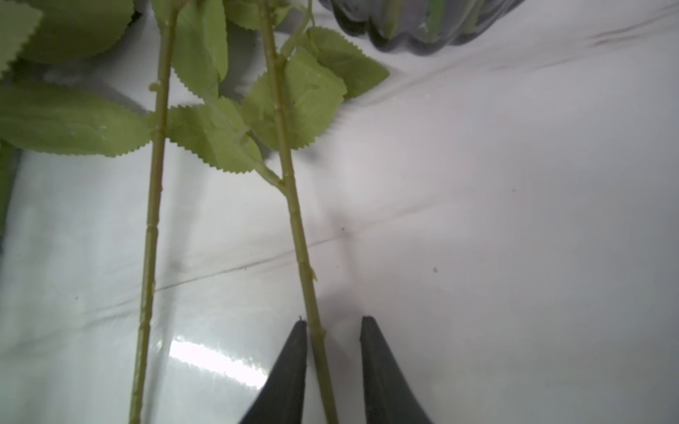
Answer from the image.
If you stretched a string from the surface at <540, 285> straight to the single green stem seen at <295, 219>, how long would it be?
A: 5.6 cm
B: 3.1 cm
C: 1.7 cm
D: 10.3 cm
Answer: D
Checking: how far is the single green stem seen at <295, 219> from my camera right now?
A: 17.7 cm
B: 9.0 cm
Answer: B
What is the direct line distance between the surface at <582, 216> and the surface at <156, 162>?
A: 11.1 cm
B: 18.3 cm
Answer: B
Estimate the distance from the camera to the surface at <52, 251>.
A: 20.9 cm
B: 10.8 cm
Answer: B
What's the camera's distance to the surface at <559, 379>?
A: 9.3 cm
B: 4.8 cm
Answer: A
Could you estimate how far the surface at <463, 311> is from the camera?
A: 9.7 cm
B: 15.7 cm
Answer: A
